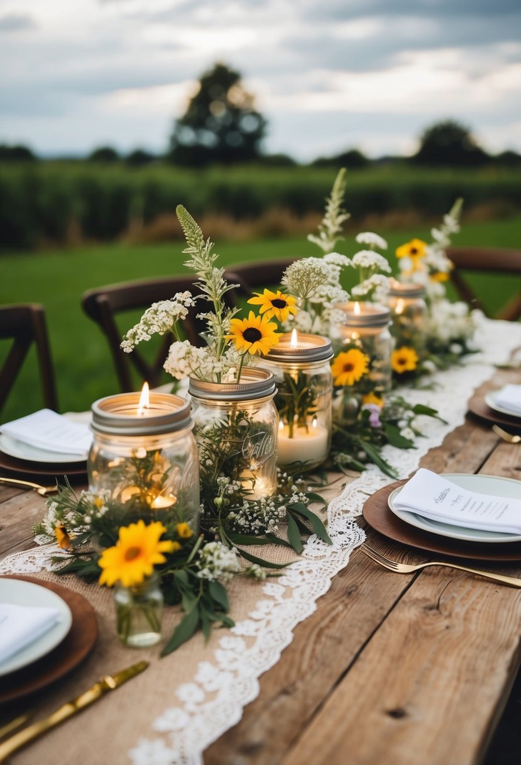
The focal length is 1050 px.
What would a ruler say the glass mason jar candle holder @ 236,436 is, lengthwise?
13.7 centimeters
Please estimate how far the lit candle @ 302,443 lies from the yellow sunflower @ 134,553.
35.5 centimeters
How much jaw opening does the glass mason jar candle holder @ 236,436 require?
8.2 centimeters
